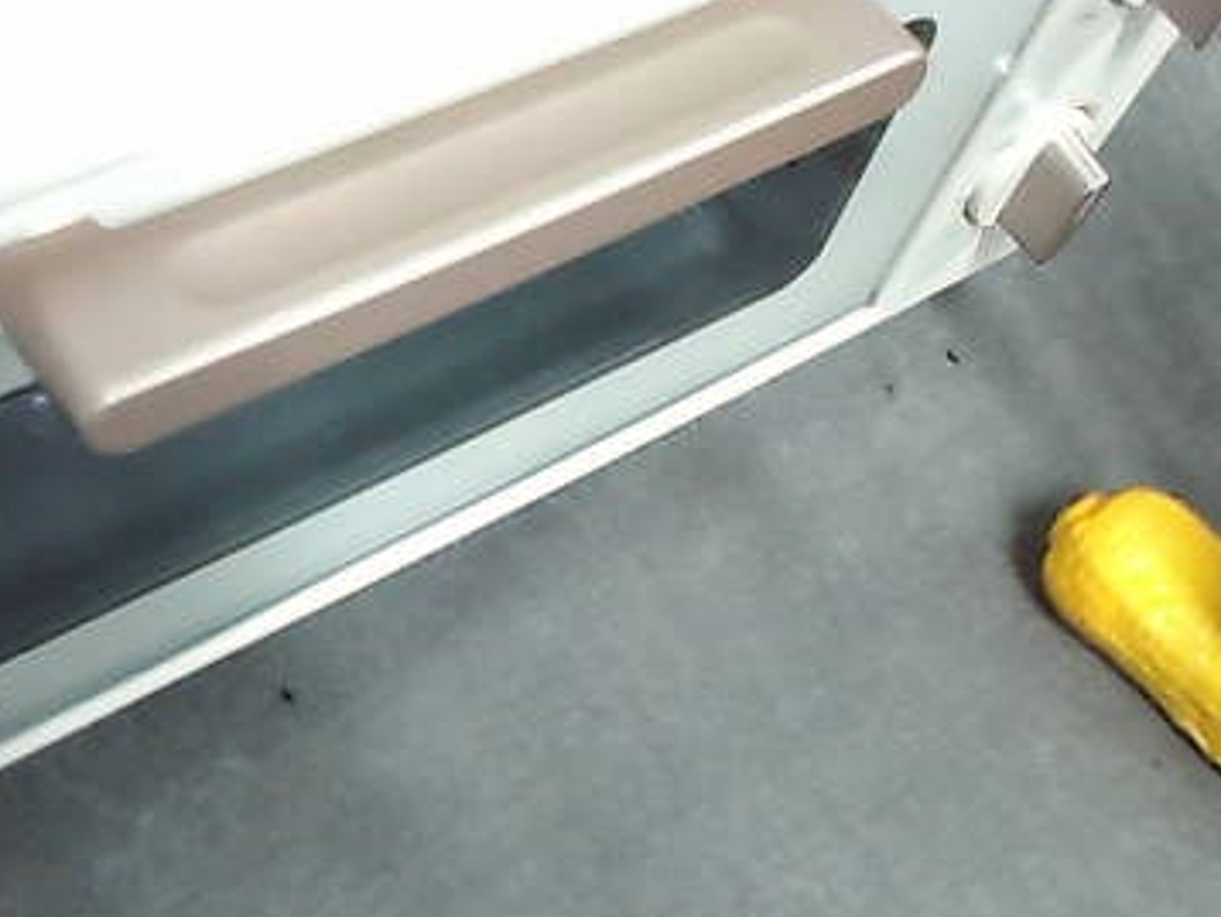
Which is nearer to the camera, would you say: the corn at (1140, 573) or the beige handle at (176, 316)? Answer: beige handle
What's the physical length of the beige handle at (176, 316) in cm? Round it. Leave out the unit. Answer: 13
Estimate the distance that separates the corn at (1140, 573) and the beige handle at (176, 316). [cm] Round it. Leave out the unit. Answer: 28
